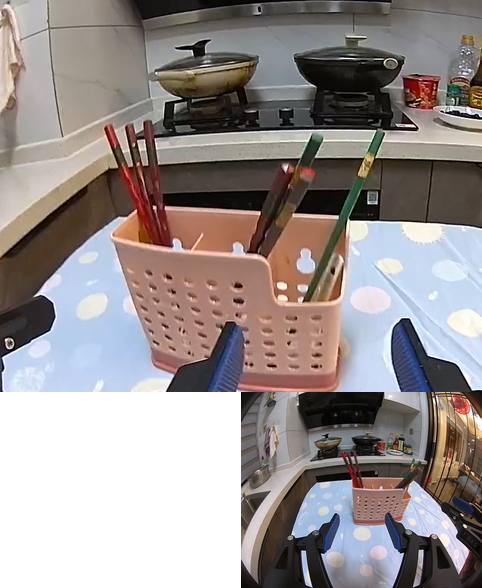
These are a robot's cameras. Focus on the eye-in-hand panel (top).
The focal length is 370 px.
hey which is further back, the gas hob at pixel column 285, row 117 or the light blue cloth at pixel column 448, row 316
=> The gas hob.
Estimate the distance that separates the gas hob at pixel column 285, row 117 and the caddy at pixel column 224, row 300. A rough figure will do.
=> 74cm.
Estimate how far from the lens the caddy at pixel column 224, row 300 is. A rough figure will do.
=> 27cm.
